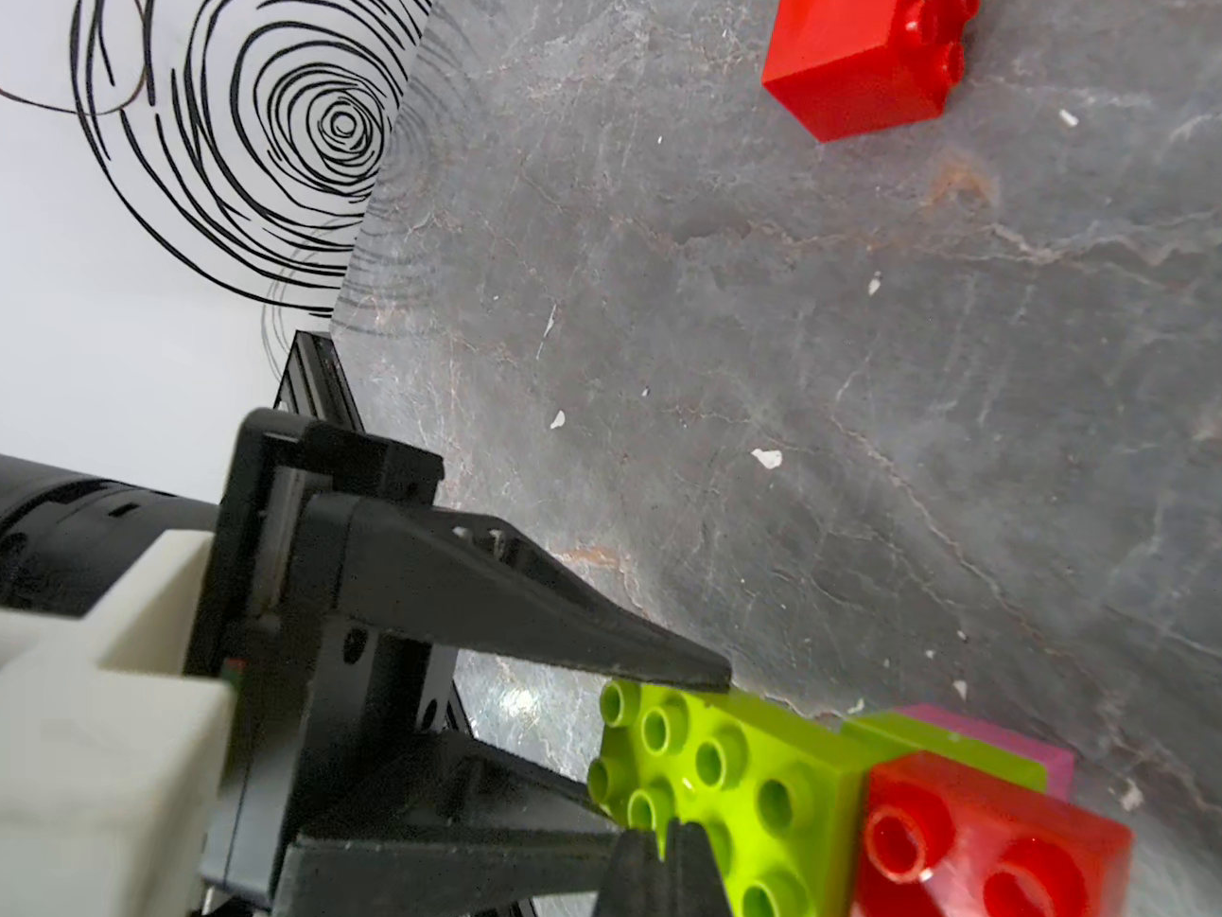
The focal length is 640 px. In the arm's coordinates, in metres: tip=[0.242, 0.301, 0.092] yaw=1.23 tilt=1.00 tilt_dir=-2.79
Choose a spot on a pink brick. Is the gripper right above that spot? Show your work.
Pink brick: at (1012, 747)
Where the gripper would land: (661, 857)
Gap right in the image ≈ 0.029 m
Gap up in the image ≈ 0.011 m
Image right, in the arm's axes = (cos(yaw), sin(yaw)) = (cos(1.23), sin(1.23)) = (0.334, 0.942)
Image up, in the arm's axes = (-sin(yaw), cos(yaw)) = (-0.942, 0.334)
Move = gap right · image right + gap up · image up = 0.029 · (0.334, 0.942) + 0.011 · (-0.942, 0.334) = (-0.001, 0.031) m
Goal = tip + move = (0.242, 0.301) + (-0.001, 0.031) = (0.241, 0.332) m
Distance to move = √((-0.001)² + 0.031²) = 0.031 m
Lined up (within 0.02 m)? 0.031 ≥ 0.02, so no
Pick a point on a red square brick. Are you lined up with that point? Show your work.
Red square brick: at (988, 902)
Where the gripper would land: (661, 857)
Gap right in the image ≈ 0.037 m
Gap up in the image ≈ -0.003 m
Image right, in the arm's axes = (cos(yaw), sin(yaw)) = (cos(1.23), sin(1.23)) = (0.334, 0.942)
Image up, in the arm's axes = (-sin(yaw), cos(yaw)) = (-0.942, 0.334)
Move = gap right · image right + gap up · image up = 0.037 · (0.334, 0.942) + (-0.003) · (-0.942, 0.334) = (0.015, 0.034) m
Goal = tip + move = (0.242, 0.301) + (0.015, 0.034) = (0.257, 0.335) m
Distance to move = √(0.015² + 0.034²) = 0.037 m
Lined up (within 0.02 m)? 0.037 ≥ 0.02, so no
